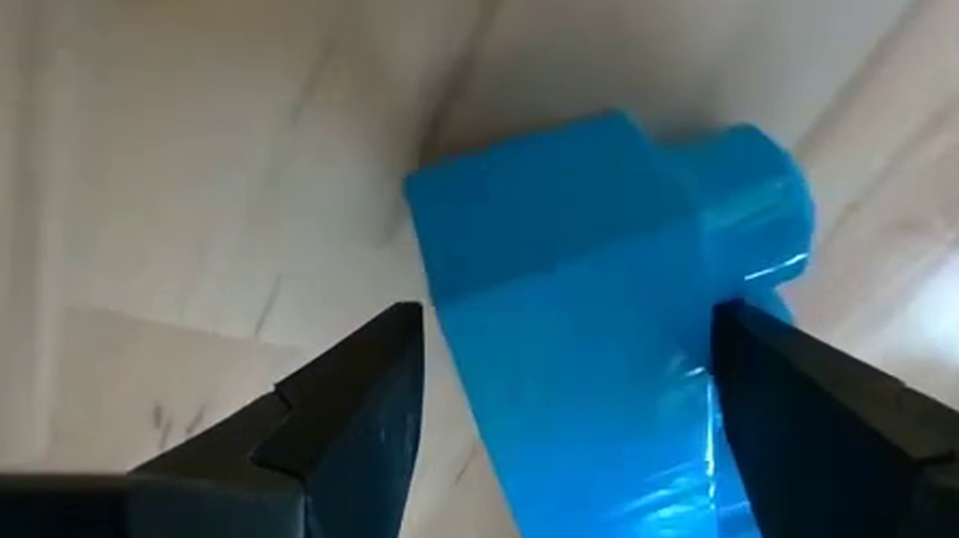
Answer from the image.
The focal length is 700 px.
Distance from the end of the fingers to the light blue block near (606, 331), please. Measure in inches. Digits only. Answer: 0.5
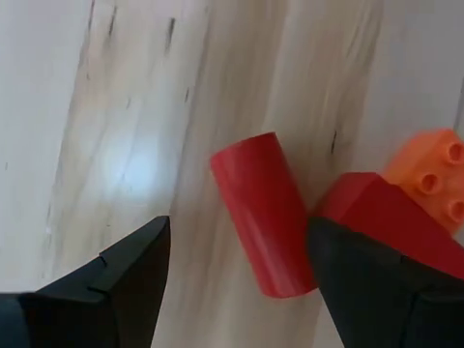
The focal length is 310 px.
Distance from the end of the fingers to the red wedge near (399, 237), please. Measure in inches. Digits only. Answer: 2.4
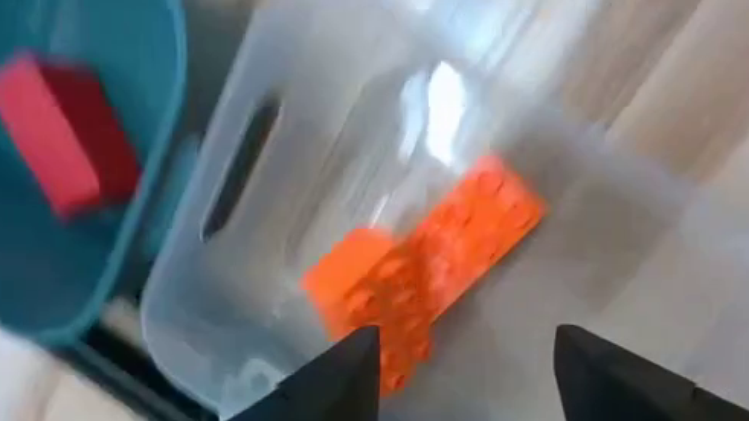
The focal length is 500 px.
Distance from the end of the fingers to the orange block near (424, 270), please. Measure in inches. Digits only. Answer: 2.9
